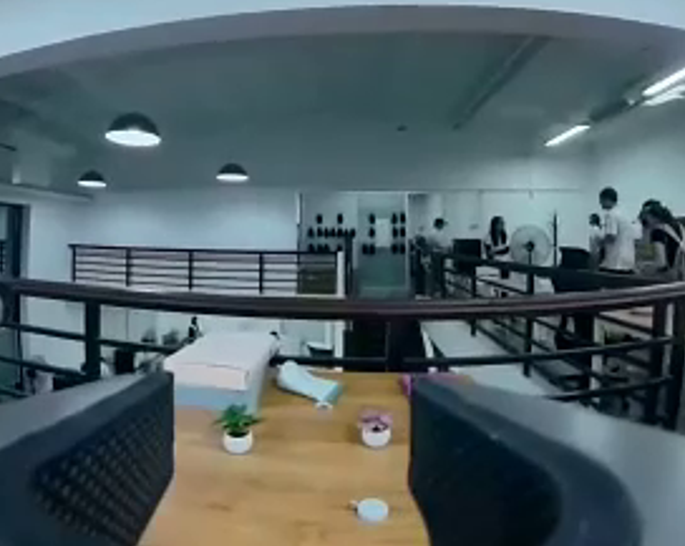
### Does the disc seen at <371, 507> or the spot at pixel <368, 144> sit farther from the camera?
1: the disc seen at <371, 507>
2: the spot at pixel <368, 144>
2

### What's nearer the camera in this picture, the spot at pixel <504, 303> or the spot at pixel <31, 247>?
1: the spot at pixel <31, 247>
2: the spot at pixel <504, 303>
2

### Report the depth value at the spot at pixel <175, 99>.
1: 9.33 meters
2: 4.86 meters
2

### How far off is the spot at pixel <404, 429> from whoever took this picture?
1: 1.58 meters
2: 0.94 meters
2

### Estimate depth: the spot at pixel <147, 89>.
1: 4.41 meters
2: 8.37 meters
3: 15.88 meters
1

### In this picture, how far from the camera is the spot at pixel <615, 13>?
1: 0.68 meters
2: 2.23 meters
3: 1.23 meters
3

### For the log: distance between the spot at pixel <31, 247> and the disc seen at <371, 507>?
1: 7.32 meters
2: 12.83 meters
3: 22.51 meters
1

